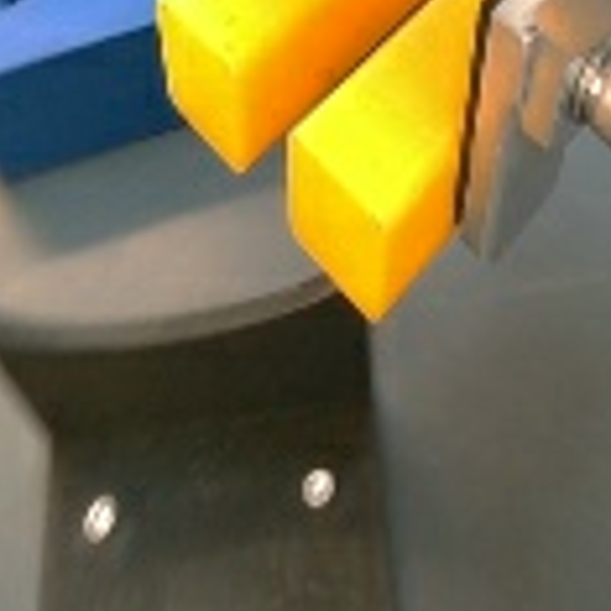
depth of the surface at [503, 347]
[m] Leave out the unit. 0.307
Report the depth value at the surface at [540, 315]. [m] Leave out the unit. 0.310
Estimate the distance that separates the surface at [336, 253] and the surface at [577, 237]. [m] Leave out the unit. 0.215
Work out how far the surface at [577, 237] is from the camera's viewpoint. [m] Leave out the unit. 0.321
How far away does the surface at [263, 274] sit from the point where this was shot (m)? Leave out the unit. 0.330
Next: depth of the surface at [274, 483] minus depth of the surface at [336, 253]. [m] Leave out the unit. 0.157
Guess how far the surface at [211, 80] is from the lens. [m] Leave out the unit. 0.141
I'd like to know the distance between the surface at [274, 483] and the surface at [211, 80]. [m] Leave out the unit. 0.167
